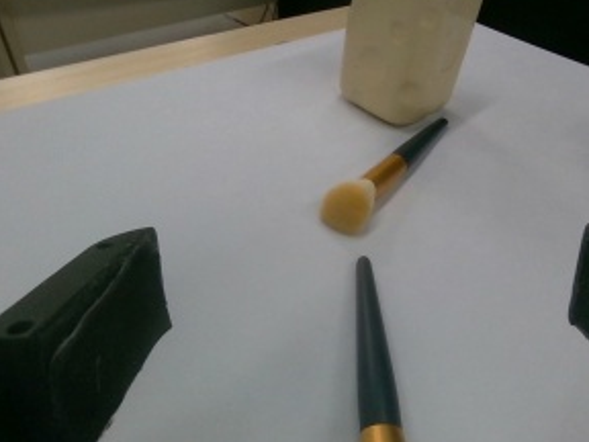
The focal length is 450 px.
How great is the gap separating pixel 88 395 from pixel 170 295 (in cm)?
16.5

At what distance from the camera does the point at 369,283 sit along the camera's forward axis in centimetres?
23.3

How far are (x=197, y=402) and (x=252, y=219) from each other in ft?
0.377

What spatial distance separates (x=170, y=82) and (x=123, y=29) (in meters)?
1.266

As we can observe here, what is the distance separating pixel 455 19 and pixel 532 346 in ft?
0.757

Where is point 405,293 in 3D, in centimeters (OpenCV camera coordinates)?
(6.1, 4.0, 24.0)

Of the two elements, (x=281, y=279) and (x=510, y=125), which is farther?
(x=510, y=125)

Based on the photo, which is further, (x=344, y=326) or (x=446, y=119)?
(x=446, y=119)

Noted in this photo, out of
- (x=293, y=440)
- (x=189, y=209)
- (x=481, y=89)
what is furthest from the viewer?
(x=481, y=89)

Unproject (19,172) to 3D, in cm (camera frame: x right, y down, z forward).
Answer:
(-17.4, -3.1, 29.2)

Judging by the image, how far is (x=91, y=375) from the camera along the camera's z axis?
2.75 inches

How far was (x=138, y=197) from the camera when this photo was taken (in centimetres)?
28.3

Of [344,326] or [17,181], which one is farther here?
[17,181]

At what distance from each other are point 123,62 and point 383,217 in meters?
0.318

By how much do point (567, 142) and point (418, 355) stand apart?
0.274 metres

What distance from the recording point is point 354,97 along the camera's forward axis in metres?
0.377

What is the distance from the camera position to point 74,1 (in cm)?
133.1

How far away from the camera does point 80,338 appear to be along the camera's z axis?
0.067 meters

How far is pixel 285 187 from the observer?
0.300 meters

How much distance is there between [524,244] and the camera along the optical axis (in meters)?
0.275

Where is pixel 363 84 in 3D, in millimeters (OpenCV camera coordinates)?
(57, -112, 362)

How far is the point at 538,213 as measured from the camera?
0.298m

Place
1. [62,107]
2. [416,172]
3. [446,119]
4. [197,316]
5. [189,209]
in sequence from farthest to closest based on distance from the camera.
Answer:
[446,119] → [62,107] → [416,172] → [189,209] → [197,316]
